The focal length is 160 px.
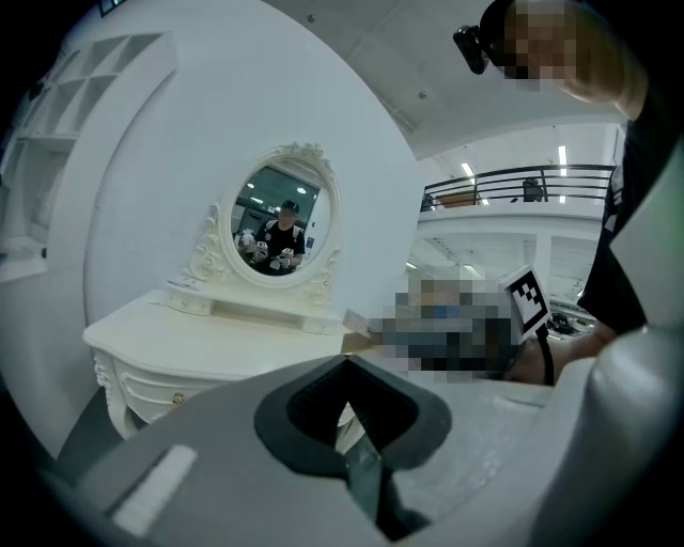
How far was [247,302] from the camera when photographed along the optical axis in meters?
0.548

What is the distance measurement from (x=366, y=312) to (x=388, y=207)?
0.683m

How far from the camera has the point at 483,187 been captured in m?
2.319

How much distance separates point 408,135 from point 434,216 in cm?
282.7

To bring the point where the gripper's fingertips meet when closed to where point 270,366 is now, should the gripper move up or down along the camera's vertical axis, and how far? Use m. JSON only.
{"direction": "down", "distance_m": 0.203}

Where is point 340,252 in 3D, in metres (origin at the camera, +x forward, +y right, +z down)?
(0.823, -0.014, -0.114)

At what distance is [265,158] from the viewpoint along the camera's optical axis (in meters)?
0.568

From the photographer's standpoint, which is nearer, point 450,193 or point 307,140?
point 307,140

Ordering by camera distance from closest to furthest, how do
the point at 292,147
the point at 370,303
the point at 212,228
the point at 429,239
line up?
the point at 212,228 < the point at 292,147 < the point at 370,303 < the point at 429,239

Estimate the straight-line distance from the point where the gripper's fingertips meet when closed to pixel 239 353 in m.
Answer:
0.446

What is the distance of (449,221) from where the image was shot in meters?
2.587

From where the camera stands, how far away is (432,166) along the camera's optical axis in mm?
3934

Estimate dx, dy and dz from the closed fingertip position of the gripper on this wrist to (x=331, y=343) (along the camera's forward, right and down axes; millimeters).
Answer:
(550, -56, 242)

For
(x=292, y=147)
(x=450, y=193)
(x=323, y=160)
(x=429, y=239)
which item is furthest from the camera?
(x=429, y=239)

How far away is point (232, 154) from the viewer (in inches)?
20.18

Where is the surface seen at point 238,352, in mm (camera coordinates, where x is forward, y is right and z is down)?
(392, -300, 223)

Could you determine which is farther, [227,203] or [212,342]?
[227,203]

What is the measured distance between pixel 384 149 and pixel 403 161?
197 millimetres

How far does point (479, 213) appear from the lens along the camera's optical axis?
6.840 ft

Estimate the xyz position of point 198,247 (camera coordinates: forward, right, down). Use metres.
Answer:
(0.512, -0.577, -0.110)

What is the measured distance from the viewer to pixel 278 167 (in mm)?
634

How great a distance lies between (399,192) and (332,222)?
55.9 cm

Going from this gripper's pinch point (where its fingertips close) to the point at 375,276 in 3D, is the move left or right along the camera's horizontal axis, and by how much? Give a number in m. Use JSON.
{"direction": "right", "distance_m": 0.195}

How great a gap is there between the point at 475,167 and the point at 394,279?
5.115m

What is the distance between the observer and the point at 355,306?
0.945m

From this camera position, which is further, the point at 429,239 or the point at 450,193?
the point at 429,239

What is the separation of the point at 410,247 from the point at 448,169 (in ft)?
15.401
